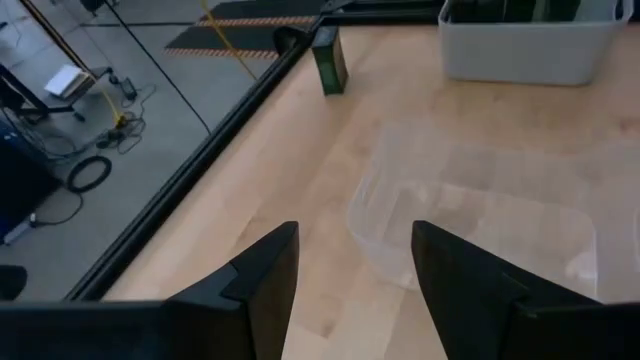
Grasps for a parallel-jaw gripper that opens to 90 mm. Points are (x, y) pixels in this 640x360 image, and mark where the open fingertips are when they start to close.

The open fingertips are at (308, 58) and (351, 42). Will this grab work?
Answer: Yes

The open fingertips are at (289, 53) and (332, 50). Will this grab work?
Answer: No

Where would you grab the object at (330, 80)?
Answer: [[310, 57], [349, 54]]

